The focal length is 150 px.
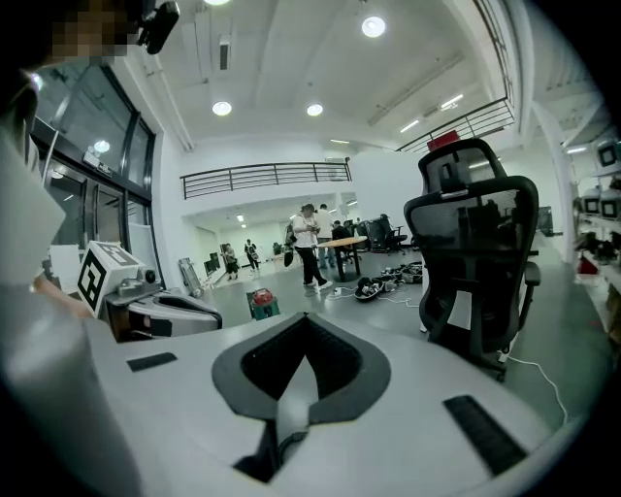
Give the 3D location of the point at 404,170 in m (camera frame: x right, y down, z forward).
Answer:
(2.856, -2.130, 3.566)

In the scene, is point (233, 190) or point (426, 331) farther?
point (233, 190)

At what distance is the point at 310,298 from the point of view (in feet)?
7.520

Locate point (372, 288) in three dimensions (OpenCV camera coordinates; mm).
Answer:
(898, 624, 1859)

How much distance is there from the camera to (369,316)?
1.472m

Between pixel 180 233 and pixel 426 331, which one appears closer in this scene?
pixel 426 331

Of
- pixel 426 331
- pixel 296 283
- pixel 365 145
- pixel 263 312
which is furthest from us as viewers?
pixel 365 145

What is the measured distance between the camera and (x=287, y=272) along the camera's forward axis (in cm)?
445.4

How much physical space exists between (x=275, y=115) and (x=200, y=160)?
326.7cm

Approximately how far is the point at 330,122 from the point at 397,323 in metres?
7.501

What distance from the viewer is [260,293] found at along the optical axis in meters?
1.732

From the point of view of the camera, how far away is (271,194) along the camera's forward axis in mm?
4642

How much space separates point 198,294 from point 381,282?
4293 mm

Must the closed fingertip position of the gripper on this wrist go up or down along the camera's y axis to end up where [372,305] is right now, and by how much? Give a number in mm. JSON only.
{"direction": "down", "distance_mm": 738}

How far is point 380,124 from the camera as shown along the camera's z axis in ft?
19.782

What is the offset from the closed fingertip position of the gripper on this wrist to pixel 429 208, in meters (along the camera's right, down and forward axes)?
(0.486, -0.189, 0.359)

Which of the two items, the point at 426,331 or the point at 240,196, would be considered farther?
the point at 240,196

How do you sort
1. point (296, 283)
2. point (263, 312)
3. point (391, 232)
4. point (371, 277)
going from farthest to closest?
point (391, 232) → point (296, 283) → point (371, 277) → point (263, 312)

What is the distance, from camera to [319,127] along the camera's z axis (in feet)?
17.327

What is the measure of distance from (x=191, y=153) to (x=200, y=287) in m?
4.483

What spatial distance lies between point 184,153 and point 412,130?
10.764 m

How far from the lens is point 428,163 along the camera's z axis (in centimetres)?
42.5

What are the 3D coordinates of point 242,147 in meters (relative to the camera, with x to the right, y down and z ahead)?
(-2.281, -3.416, 4.424)

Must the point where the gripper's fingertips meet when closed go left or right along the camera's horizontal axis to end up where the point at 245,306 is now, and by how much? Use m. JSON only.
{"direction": "left", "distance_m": 1.095}

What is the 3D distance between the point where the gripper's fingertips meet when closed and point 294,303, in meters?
2.330

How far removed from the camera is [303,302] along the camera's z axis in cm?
222.5

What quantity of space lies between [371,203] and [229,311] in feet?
17.333
